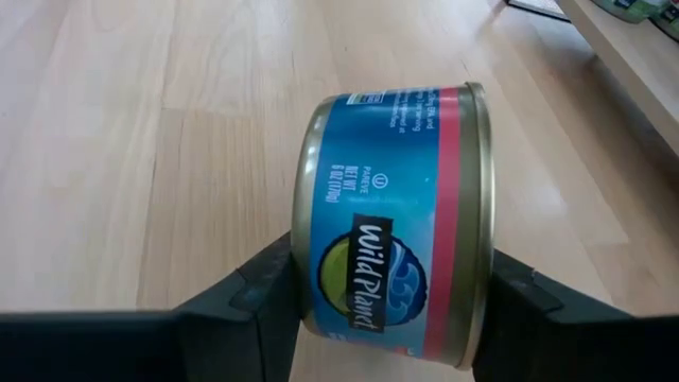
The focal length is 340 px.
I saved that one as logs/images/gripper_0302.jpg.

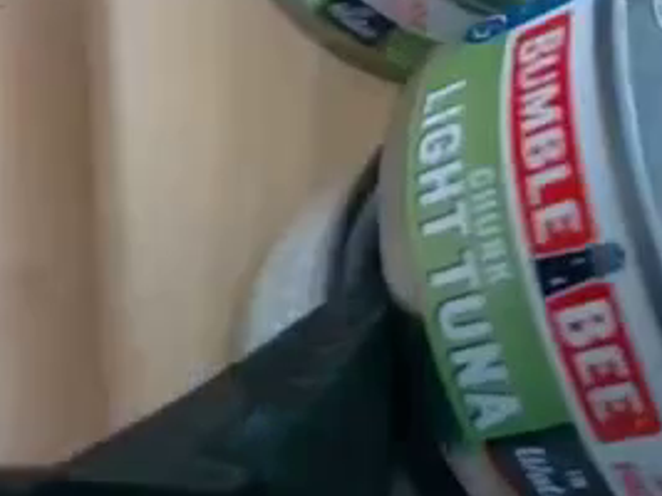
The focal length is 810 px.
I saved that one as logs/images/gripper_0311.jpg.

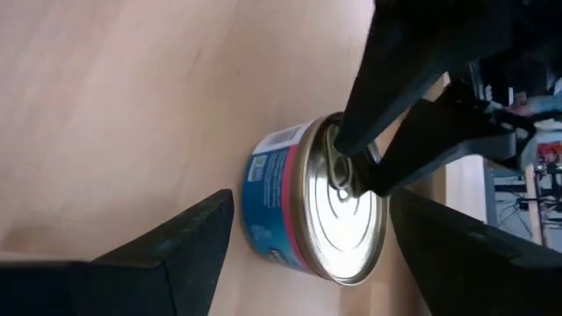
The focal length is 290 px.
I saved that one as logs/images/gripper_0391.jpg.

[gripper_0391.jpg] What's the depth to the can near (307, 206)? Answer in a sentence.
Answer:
It's 12.0 centimeters away.
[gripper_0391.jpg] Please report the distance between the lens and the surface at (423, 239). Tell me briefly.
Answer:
8.3 centimeters or so.
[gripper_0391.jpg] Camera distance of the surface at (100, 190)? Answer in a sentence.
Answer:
The camera is 9.9 centimeters from the surface at (100, 190).
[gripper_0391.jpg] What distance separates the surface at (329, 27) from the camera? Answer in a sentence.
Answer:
That's 22.8 centimeters.
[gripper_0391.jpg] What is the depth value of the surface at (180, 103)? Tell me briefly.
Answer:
Around 12.6 centimeters.
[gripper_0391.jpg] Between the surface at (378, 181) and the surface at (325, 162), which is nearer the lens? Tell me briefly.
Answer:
Closer: the surface at (325, 162)
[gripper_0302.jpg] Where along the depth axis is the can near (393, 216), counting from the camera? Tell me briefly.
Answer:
Around 7.6 centimeters.
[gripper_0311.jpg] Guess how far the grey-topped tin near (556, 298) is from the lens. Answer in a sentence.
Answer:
The depth is 8.1 centimeters.
